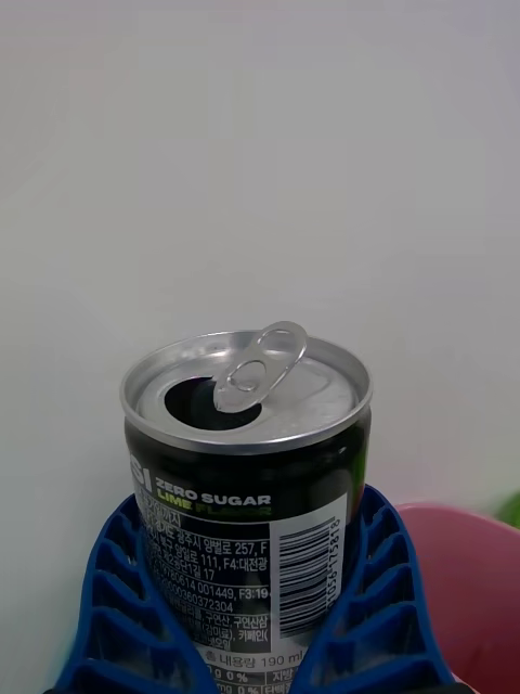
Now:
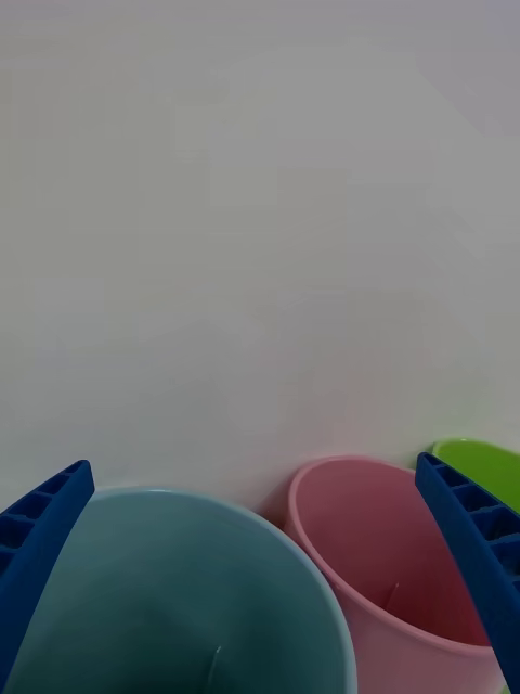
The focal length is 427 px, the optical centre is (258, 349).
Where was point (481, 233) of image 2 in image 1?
out of view
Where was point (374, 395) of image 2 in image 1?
[449, 440]
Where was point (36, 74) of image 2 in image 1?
[122, 178]
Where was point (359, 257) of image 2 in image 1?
[427, 305]
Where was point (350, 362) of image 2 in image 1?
[422, 408]
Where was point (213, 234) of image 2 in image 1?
[280, 297]
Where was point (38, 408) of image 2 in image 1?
[124, 463]
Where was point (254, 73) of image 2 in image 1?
[314, 146]
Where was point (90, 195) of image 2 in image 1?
[167, 274]
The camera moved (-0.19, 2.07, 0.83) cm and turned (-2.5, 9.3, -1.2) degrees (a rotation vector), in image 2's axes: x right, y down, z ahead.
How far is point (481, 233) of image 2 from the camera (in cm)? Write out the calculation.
Same point in image 1: out of view, so can't triangulate
Depth ~ 32.8 cm
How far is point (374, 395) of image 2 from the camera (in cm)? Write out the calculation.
Same point in image 1: (449, 440)
Lens distortion: small
Without the rotation = (449, 440) rotated by (2.5, -9.3, 1.2) degrees = (368, 419)
Parallax in y = 419 - 395 = 24 px
Pixels from centre = 419 - 349 = 70 px
Depth = (focal length * move down - pixels from centre * move ahead) / parallax = (427 * 2.07 - 70 * 0.83) / 24 = (883.89 - 58.1) / 24 = 825.79 / 24 = 34.4 cm
